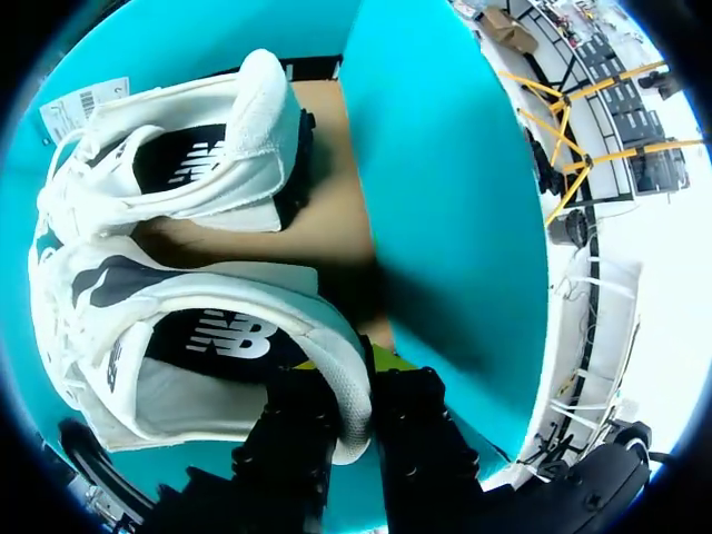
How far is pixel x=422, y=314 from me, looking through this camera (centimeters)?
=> 13.5 centimeters
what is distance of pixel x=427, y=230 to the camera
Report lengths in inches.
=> 4.4 inches
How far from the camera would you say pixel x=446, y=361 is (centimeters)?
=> 11.5 centimeters
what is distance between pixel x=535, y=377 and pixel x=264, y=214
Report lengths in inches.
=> 6.8 inches
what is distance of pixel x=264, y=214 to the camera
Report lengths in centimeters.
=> 15.0 centimeters
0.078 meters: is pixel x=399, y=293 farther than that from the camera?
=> yep
